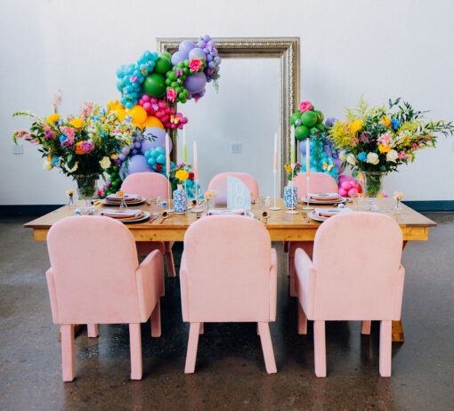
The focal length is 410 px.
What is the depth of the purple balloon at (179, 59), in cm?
404.7
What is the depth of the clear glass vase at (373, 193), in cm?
228.1
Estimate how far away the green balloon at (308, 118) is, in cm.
423.8
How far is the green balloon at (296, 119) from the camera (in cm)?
436.3
